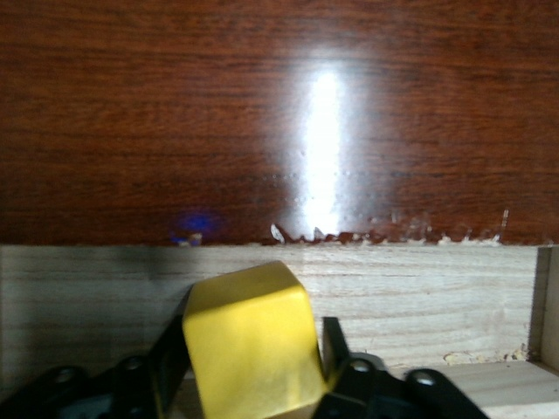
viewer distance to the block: 126 millimeters
